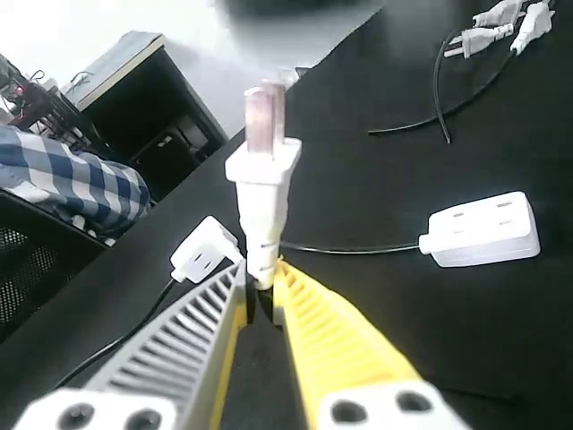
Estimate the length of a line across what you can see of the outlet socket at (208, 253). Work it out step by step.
True size ≈ 5.4 cm
Endpoints: (180, 282), (229, 233)
Size in the image = sqrt((229 - 180)^2 + (282 - 233)^2) = 69 px
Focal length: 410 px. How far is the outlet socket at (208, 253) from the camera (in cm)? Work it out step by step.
Depth = focal length * true size / size in the image = 410 * 5.4 / 69 = 32.1 cm
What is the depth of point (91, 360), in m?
0.325
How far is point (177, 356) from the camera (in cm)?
8.9
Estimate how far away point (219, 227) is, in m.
0.317
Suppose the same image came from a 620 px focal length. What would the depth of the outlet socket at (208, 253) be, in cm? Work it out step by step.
Depth = focal length * true size / size in the image = 620 * 5.4 / 69 = 48.5 cm
